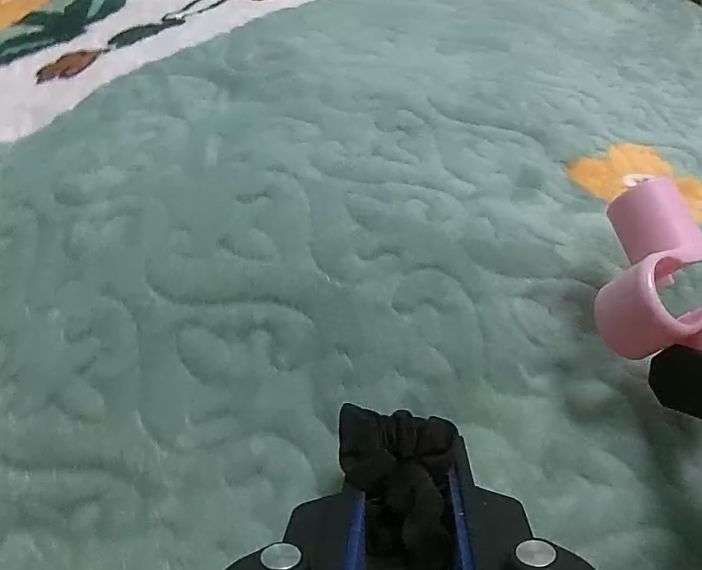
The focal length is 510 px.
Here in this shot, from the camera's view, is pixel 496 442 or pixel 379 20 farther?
pixel 379 20

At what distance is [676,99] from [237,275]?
0.974 feet

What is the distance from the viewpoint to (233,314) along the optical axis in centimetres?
14.5

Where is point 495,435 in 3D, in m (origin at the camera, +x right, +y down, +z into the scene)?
(0.039, 0.041, 0.129)

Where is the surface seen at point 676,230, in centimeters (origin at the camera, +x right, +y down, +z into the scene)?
(9.1, -1.8, 12.2)

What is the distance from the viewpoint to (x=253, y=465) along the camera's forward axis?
121 mm

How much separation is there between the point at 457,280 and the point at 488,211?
0.036m

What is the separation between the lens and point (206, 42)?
0.802ft

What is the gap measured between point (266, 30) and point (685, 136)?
0.247m

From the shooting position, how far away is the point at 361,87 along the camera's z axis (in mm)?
223

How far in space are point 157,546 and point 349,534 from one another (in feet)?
0.188

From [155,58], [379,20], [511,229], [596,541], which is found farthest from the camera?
[379,20]

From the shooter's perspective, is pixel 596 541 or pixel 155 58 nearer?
pixel 596 541

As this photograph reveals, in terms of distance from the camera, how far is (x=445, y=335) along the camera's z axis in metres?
0.147

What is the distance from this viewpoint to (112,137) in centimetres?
19.2

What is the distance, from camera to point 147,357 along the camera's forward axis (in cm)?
13.6

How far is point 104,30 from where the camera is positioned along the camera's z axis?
0.847 feet

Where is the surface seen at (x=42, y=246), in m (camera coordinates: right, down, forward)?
(-0.110, -0.017, 0.157)

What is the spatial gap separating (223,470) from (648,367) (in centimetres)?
13.6

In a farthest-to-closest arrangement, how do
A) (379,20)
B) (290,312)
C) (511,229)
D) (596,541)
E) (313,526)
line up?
(379,20), (511,229), (290,312), (596,541), (313,526)

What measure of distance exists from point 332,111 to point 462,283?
0.328 feet

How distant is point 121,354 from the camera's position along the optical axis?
13.5 cm

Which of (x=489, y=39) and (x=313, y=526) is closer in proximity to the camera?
(x=313, y=526)
